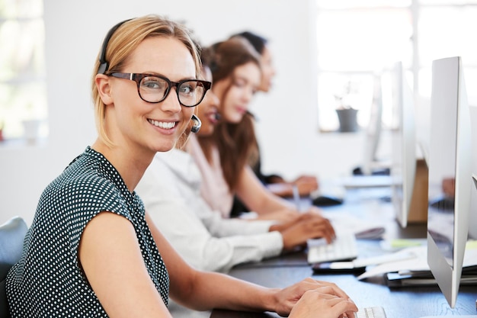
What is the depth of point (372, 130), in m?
3.430
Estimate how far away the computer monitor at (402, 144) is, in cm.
219.6
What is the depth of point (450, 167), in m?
1.486
